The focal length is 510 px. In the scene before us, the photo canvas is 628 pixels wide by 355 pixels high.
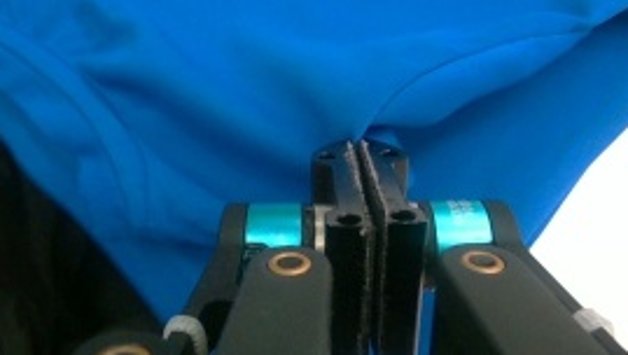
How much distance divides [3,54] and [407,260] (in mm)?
162

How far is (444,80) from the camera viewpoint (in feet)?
0.500

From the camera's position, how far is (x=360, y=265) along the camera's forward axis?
0.272 feet

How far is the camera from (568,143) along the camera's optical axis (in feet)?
0.553

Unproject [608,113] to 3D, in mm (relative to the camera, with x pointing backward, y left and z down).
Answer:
(-171, -98, -21)

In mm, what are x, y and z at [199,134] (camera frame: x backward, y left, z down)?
(-165, 37, -14)

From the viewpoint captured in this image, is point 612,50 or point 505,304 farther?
point 612,50

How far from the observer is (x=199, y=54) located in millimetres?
171

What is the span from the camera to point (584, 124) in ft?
0.558

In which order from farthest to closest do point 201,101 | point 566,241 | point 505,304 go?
point 566,241 > point 201,101 > point 505,304

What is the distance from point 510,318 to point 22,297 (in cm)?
30.6

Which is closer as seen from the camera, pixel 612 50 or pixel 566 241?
pixel 612 50

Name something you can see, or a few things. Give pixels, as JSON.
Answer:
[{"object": "blue garment", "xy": [311, 22]}]

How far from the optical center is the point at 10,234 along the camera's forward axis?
0.311m

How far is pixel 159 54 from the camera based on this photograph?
166 millimetres

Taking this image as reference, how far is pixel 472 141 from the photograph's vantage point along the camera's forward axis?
16.8 centimetres

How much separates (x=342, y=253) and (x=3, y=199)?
310mm

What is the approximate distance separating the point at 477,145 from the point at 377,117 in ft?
0.139
